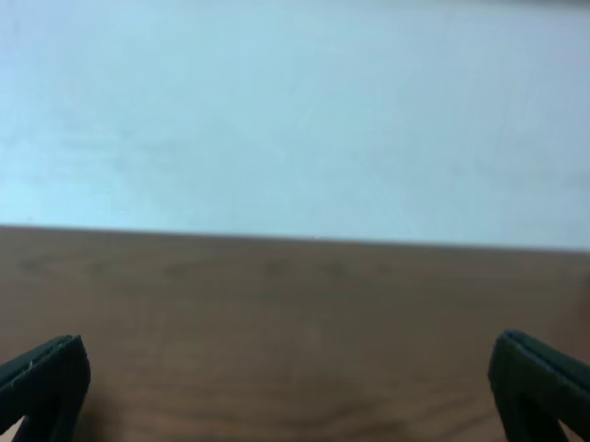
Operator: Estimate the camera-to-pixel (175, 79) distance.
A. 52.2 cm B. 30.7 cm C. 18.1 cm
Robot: A
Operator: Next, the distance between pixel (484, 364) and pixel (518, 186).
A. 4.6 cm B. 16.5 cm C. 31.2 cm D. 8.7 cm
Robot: C
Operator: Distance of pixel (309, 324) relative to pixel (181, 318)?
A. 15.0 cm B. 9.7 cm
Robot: A
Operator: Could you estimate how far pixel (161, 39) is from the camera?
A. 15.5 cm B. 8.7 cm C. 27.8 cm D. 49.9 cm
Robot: D
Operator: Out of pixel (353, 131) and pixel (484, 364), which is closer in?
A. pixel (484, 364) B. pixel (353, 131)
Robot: A
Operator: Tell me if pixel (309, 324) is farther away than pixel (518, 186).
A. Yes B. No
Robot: B
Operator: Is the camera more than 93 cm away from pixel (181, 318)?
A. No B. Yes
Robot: A
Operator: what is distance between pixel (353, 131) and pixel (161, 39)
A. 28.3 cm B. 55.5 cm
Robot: A
